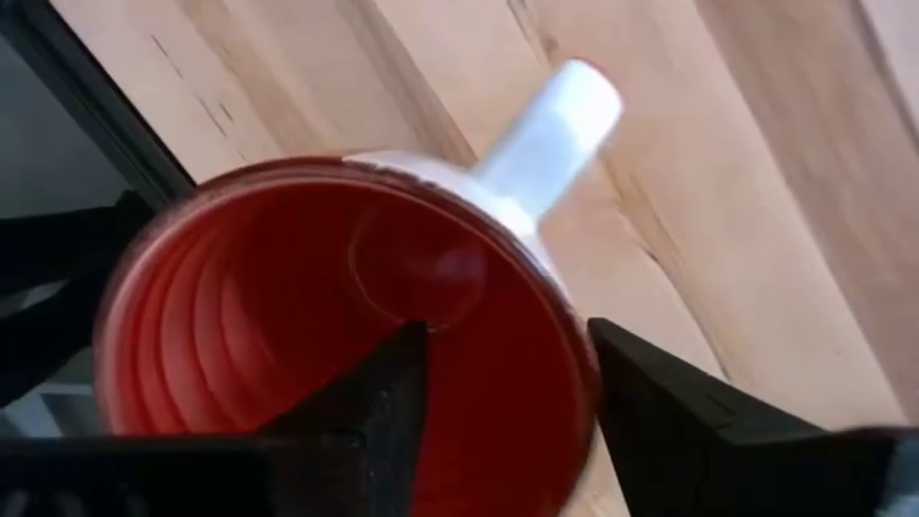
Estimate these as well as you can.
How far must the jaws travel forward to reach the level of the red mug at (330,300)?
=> Something like 0.034 metres.
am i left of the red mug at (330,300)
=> No.
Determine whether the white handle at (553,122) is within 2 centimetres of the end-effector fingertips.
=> No.
